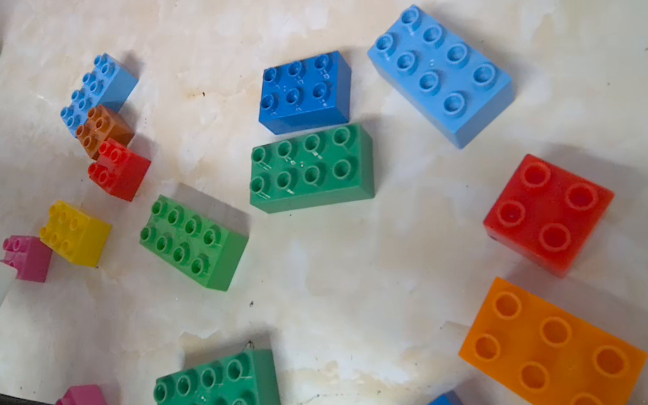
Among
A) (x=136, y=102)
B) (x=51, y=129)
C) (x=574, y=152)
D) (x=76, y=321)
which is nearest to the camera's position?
(x=574, y=152)

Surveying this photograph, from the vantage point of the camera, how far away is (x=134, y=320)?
27.6cm

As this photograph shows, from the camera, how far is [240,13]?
32.1cm

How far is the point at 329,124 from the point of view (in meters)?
0.248

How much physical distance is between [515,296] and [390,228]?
7.0cm

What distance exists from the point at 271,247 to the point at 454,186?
104mm

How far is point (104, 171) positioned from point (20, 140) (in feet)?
0.673

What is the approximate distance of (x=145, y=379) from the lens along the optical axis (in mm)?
257

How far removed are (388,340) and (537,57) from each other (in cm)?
14.3

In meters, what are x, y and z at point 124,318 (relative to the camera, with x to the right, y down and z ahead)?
(-0.137, 0.074, 0.281)

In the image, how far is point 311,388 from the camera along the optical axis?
0.210 meters

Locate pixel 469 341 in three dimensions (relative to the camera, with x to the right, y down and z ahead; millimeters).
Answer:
(55, 50, 169)

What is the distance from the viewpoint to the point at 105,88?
335 millimetres

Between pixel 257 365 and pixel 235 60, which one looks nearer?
pixel 257 365

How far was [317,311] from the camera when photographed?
0.221 metres

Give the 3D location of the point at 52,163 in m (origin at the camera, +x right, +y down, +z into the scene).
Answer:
(-0.253, -0.034, 0.378)

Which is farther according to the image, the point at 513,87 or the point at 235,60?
the point at 235,60

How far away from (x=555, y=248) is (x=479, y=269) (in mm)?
38

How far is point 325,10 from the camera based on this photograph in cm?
28.3

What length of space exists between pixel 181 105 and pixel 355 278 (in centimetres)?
19.3

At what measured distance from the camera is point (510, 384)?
159 mm

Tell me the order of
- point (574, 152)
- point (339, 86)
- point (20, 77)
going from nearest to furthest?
1. point (574, 152)
2. point (339, 86)
3. point (20, 77)

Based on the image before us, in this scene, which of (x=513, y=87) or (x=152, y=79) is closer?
(x=513, y=87)
